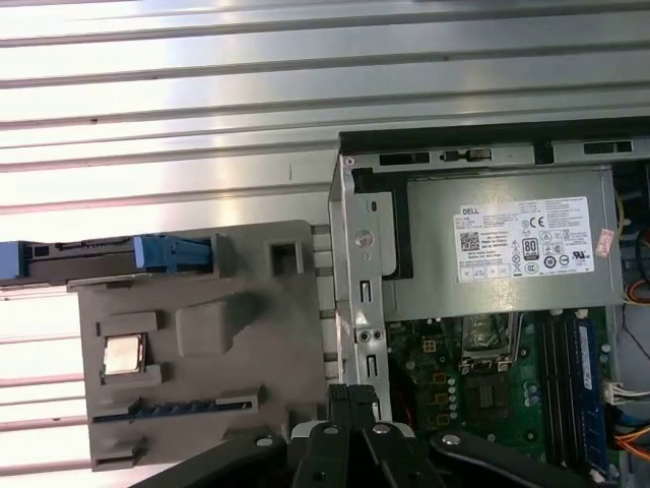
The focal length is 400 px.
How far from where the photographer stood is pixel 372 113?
38.7 centimetres

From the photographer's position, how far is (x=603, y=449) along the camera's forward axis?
1.086 ft

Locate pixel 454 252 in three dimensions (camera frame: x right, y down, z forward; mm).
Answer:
(72, 2, 221)

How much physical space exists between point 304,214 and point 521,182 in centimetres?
20.3

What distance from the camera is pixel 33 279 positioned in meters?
0.219

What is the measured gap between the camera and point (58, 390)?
0.370m

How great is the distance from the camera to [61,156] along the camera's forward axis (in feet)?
1.246

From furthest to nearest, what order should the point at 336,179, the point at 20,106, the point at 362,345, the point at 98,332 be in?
the point at 20,106 → the point at 98,332 → the point at 336,179 → the point at 362,345

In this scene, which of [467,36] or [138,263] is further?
[467,36]

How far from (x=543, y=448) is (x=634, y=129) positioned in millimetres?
286

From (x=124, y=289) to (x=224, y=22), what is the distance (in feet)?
0.888

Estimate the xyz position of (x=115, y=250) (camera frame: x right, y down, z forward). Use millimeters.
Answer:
(-115, 1, 221)

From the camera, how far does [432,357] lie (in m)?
0.358

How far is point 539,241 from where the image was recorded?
222mm

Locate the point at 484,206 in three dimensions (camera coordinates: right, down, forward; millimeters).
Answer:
(90, -23, 222)

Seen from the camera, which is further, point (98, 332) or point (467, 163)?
point (98, 332)

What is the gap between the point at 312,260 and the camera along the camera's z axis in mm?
374

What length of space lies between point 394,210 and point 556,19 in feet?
1.112

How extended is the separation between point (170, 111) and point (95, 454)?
314 mm

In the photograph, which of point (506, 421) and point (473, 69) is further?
point (473, 69)

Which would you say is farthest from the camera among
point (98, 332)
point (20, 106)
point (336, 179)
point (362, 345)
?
point (20, 106)

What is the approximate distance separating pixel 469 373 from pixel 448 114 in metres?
0.243

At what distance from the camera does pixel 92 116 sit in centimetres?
38.2
